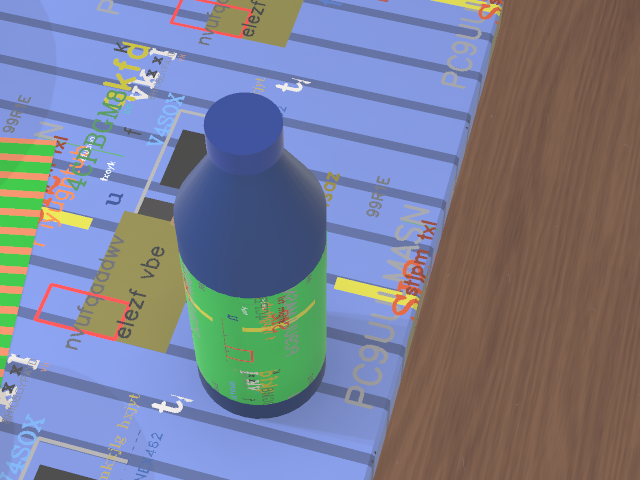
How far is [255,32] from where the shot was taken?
0.79 meters

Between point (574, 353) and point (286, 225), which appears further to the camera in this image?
point (574, 353)

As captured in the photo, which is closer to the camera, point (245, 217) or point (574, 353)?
point (245, 217)

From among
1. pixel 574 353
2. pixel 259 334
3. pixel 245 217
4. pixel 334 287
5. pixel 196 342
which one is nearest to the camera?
pixel 245 217

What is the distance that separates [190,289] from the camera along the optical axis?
58.4 cm

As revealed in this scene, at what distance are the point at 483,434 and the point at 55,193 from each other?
962 millimetres

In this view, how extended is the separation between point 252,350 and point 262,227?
3.24 inches

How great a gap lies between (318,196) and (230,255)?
0.04m

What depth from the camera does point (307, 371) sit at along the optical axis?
2.087 feet

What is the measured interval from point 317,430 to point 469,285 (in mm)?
1073

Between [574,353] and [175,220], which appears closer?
[175,220]

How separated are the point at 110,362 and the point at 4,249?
9.0 cm

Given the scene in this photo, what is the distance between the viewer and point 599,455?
158.2 centimetres

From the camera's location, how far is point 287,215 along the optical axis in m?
0.54

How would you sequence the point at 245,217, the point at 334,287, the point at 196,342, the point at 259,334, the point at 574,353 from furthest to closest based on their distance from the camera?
the point at 574,353
the point at 334,287
the point at 196,342
the point at 259,334
the point at 245,217

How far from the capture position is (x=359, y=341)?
67.9cm

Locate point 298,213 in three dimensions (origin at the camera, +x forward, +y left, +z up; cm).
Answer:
(54.4, 0.9, 1.1)

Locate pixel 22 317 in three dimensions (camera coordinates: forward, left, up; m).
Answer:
(0.687, 0.149, -0.039)

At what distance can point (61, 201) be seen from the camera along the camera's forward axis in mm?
726

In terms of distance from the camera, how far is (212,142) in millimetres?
512

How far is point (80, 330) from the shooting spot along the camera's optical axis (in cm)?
68.3

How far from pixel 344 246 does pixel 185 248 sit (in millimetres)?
169

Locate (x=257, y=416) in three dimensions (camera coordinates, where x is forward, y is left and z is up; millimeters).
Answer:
(654, 30, -84)
